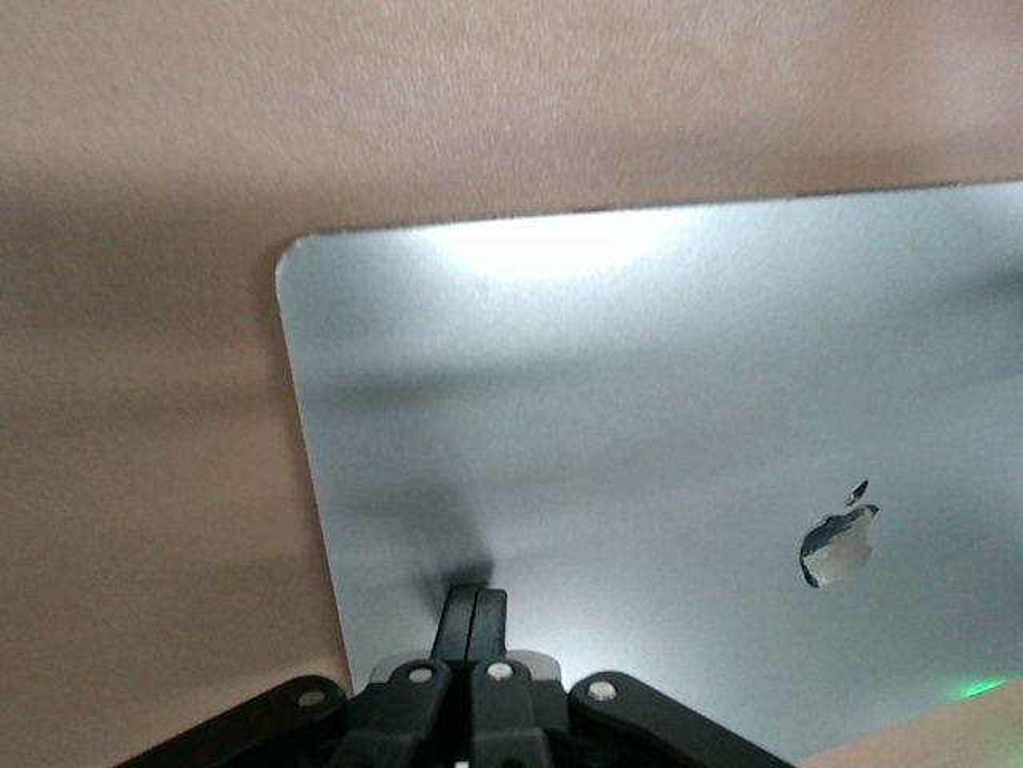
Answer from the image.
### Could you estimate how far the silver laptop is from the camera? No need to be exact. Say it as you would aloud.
Nineteen centimetres.

